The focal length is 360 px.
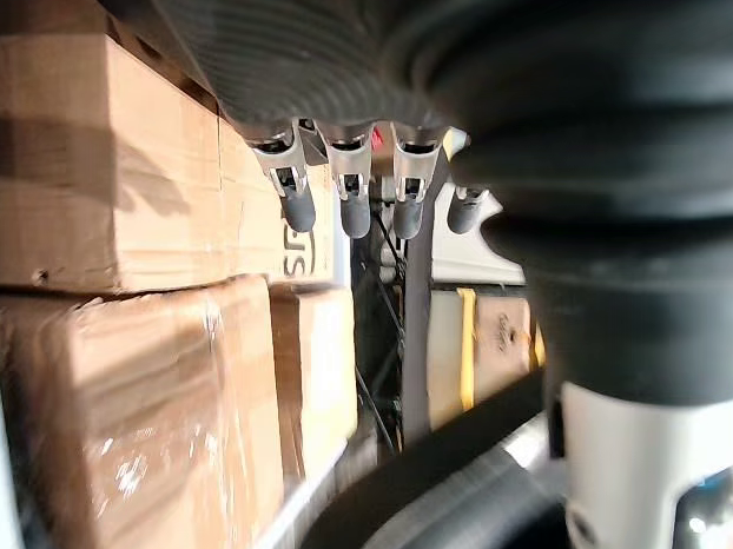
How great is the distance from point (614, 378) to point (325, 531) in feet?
0.305

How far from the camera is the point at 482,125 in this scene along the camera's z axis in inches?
2.39

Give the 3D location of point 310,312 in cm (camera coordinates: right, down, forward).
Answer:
(-5.9, 4.2, 37.8)

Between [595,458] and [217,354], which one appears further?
[217,354]

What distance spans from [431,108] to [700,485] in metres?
0.084

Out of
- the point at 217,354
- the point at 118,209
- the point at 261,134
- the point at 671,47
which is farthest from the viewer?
the point at 217,354

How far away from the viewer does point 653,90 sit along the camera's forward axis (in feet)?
0.138

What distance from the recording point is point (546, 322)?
64mm

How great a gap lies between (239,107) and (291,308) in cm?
27.9

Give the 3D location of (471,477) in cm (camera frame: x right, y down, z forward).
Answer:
(3.1, 6.0, 10.0)

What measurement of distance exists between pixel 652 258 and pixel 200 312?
231 millimetres

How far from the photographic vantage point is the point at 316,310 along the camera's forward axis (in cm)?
38.9

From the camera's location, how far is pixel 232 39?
0.234 feet

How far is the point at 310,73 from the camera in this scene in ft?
0.253

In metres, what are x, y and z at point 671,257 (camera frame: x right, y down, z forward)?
(0.040, -0.002, 0.046)

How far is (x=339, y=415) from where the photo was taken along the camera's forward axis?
461 mm

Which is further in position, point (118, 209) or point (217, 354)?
point (217, 354)

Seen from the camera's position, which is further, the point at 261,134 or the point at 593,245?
the point at 261,134

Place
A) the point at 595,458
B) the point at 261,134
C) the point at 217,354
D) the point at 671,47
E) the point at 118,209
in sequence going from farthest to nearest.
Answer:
the point at 217,354 > the point at 118,209 > the point at 261,134 > the point at 595,458 > the point at 671,47

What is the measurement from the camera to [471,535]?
9.5 cm

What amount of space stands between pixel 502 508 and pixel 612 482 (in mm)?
46

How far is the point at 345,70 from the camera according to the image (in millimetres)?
74

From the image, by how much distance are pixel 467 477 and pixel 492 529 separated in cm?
1.4
